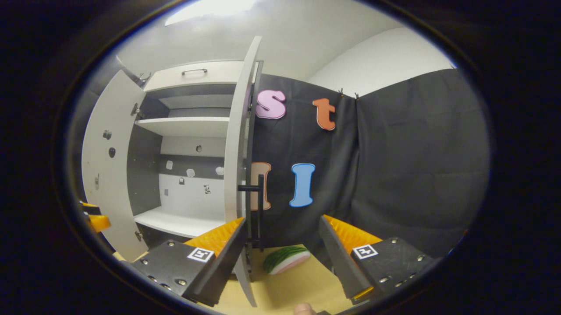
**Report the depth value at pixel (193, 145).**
Looks like 61.4 centimeters.

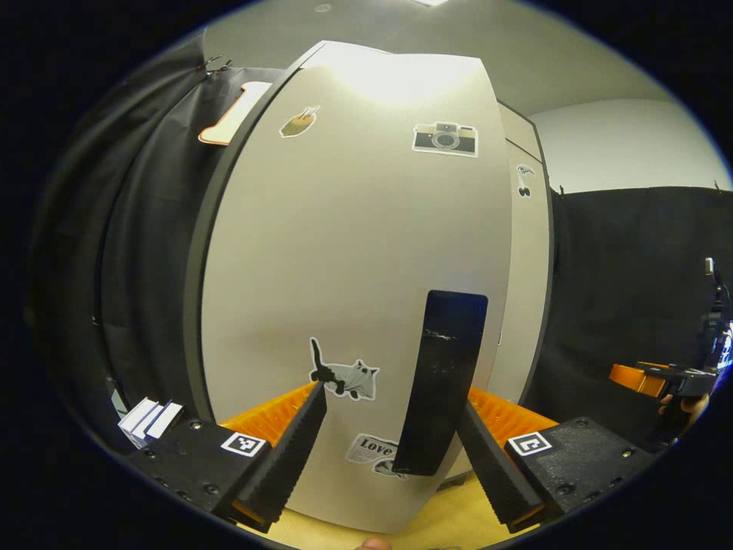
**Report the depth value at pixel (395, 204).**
Looks like 15.0 centimeters.

